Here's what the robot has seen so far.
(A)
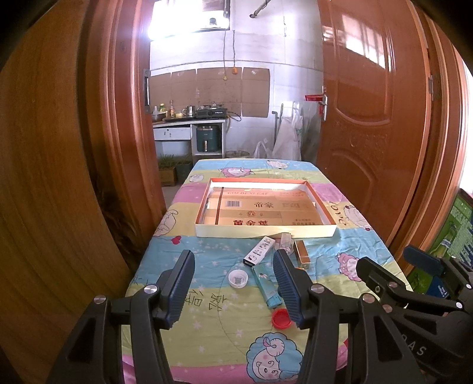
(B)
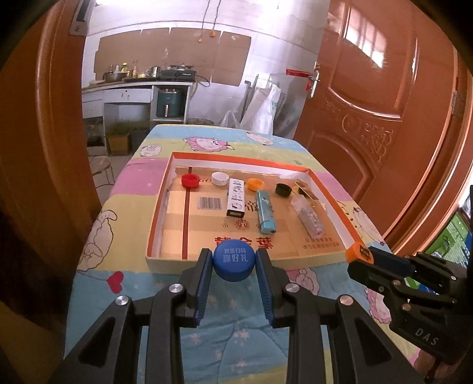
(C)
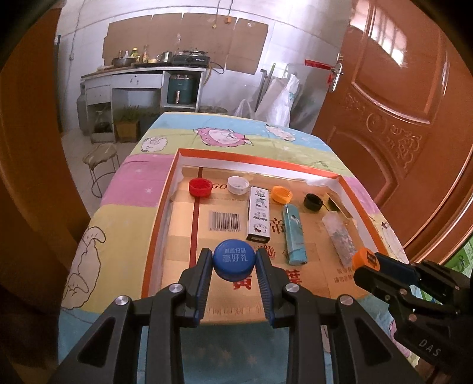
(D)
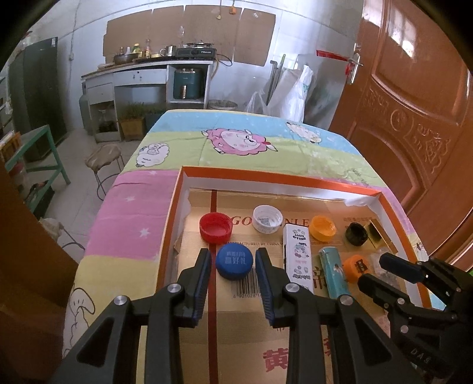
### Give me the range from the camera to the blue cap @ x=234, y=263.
I'd estimate 0.135 m.

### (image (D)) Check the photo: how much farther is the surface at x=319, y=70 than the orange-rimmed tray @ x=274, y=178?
Around 0.965 m deeper.

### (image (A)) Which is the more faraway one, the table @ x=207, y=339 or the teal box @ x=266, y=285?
The teal box.

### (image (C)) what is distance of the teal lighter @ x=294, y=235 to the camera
About 0.199 m from the camera.

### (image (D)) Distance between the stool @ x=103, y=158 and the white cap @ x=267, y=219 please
About 1.054 m apart.

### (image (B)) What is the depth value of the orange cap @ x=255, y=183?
I'd estimate 0.323 m.

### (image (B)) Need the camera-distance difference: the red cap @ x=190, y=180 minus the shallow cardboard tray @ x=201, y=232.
Depth difference is 0.057 m.

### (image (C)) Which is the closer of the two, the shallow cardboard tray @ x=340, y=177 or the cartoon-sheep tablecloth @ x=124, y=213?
The cartoon-sheep tablecloth sits closer.

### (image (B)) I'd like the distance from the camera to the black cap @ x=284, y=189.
It's about 0.322 m away.

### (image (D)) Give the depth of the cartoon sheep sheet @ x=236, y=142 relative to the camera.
It's roughly 0.309 m from the lens.

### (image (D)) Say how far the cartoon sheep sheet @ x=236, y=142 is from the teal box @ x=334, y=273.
approx 0.259 m

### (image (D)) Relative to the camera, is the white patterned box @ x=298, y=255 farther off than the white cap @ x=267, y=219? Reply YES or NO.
NO

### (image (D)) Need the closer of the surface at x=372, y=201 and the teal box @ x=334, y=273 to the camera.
Should be the teal box @ x=334, y=273.

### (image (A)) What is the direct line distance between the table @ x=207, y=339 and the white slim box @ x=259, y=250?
Best guess: 0.183 m.

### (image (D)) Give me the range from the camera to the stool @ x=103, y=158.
I'd estimate 0.818 m.

